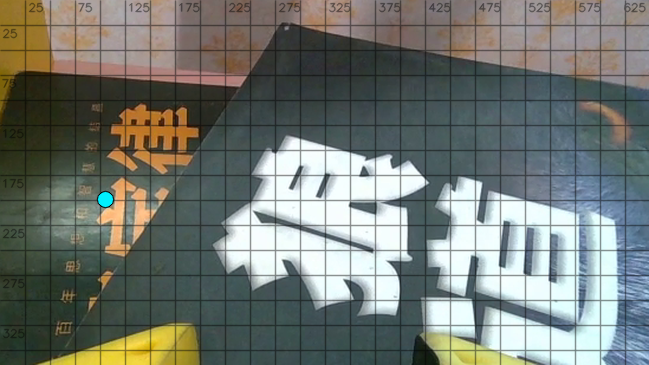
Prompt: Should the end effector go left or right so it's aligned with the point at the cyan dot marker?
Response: left

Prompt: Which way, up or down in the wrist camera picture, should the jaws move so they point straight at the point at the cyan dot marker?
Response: up

